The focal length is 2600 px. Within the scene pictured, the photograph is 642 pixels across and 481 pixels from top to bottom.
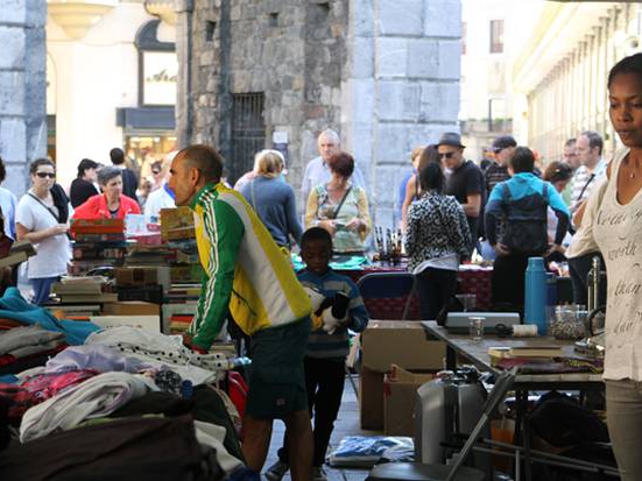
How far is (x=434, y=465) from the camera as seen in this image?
31.9ft

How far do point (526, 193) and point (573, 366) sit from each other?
988 cm

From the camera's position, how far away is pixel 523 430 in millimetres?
9831

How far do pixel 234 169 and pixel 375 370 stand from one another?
2132 centimetres

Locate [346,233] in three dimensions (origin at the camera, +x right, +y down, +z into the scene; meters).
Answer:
(0.21, -0.06, 21.20)

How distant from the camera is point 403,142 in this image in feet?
89.4

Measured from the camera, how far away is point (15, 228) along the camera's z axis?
804 inches

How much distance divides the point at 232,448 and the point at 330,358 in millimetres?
5316

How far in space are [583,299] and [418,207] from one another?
139cm

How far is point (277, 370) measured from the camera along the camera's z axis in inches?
429

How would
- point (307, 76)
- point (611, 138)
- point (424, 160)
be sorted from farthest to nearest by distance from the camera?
point (611, 138), point (307, 76), point (424, 160)

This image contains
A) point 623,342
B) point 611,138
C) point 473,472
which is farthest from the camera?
point 611,138

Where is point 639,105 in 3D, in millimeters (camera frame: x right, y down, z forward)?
(864, -367, 7047)

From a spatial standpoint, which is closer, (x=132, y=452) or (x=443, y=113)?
(x=132, y=452)

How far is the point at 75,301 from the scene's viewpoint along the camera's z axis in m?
12.5

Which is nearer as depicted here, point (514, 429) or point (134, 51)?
point (514, 429)

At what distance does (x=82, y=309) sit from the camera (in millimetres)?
12339

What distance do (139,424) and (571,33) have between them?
71.0m

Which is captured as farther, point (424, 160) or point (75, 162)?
point (75, 162)

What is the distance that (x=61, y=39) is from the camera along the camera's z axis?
185 ft

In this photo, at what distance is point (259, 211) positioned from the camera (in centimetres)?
2117

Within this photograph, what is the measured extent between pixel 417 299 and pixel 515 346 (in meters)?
9.40

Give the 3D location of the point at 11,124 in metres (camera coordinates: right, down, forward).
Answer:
(-2.91, -1.09, 24.37)
